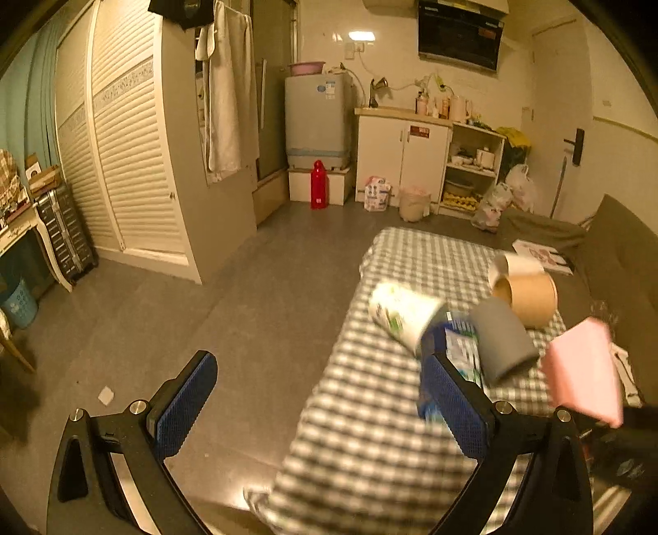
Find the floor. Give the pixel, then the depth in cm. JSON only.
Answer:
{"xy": [185, 296], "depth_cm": 111.6}

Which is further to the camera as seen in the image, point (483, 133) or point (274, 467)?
point (483, 133)

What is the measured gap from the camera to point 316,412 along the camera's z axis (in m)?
0.225

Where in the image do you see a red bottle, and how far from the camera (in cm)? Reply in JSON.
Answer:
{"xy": [319, 185], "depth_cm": 183.2}

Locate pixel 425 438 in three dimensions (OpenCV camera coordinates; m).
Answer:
(0.101, 0.151, 0.194)

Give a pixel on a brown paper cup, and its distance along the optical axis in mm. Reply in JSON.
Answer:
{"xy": [529, 296], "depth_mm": 259}

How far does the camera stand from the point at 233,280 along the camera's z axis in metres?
1.215

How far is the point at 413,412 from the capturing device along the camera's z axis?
0.219 m

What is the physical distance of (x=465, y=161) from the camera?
1672 millimetres

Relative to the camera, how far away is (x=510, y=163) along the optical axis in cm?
148.6

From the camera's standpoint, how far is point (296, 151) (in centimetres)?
182.0

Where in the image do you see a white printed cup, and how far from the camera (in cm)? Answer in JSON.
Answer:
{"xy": [401, 315], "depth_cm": 26.4}

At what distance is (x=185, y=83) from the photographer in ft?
2.304

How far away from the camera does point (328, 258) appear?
1.373 metres

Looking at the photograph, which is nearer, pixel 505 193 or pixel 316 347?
pixel 316 347

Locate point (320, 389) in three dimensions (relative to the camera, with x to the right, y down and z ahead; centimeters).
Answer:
(0.1, 11.1, 24.6)

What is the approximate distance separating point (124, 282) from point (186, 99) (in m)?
1.091

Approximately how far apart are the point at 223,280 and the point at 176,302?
267 millimetres

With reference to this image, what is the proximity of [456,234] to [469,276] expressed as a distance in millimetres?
1445

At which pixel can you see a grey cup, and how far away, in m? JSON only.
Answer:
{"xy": [504, 344], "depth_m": 0.211}

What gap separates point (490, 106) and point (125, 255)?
123.57 inches

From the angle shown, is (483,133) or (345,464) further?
(483,133)

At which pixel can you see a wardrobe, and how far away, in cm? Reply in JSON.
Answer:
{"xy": [136, 165], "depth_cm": 89.1}
